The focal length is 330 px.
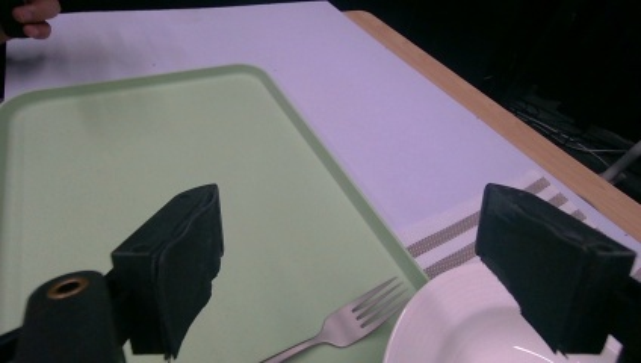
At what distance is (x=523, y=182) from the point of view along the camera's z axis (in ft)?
1.186

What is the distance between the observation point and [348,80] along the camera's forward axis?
46.0 cm

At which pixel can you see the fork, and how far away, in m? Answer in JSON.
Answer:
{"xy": [356, 318], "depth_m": 0.228}

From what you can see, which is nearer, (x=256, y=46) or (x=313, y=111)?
(x=313, y=111)

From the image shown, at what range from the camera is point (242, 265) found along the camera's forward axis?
24.4cm

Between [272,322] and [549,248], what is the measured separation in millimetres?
188

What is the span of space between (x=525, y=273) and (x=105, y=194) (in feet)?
0.970

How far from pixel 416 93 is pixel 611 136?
6.277 feet

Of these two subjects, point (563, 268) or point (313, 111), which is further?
point (313, 111)

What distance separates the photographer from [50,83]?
1.185 ft

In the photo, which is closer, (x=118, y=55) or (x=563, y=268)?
(x=563, y=268)

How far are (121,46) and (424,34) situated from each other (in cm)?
155.2

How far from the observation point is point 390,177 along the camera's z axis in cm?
33.6

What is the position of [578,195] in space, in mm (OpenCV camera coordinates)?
(292, 17, 368)

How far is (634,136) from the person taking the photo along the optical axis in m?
1.588

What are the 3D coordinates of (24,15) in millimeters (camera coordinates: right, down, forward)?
(-300, -168, 334)

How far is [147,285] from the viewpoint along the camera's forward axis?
6.2cm

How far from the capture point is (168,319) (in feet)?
0.215
